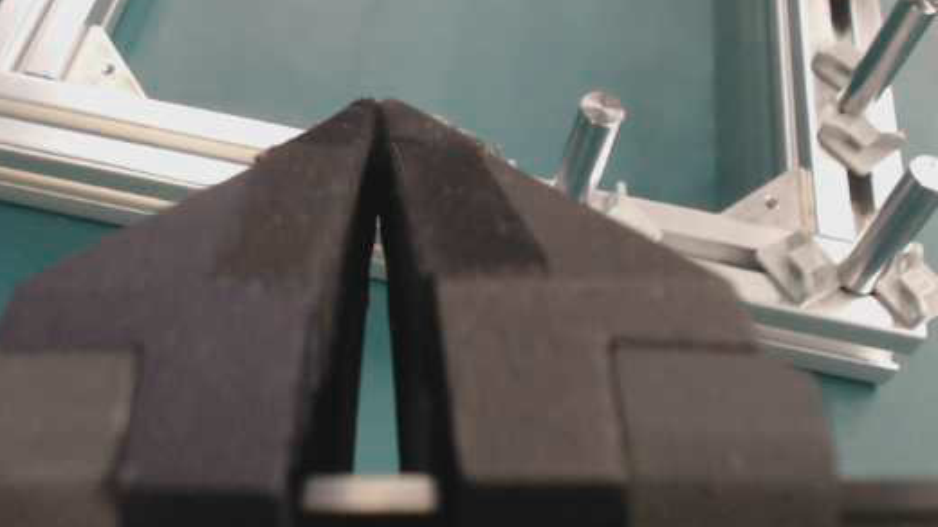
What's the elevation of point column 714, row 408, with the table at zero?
25.1 centimeters.
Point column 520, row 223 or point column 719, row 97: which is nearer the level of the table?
Point column 719, row 97.
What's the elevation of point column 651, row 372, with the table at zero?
25.0 centimeters.
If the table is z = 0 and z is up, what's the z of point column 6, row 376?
24.8 centimeters.
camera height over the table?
30.5 centimeters.
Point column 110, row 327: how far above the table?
24.6 centimeters.
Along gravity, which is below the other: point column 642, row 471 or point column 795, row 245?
Point column 795, row 245.
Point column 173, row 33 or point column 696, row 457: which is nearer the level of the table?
Point column 173, row 33.
